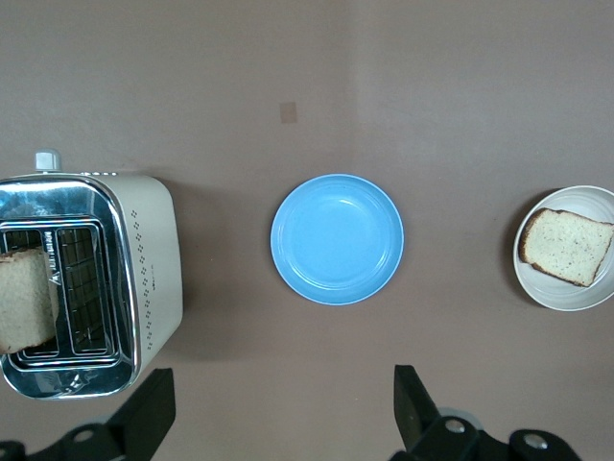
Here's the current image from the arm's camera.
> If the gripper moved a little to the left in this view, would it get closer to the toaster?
yes
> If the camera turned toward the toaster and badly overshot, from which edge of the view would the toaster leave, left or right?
right
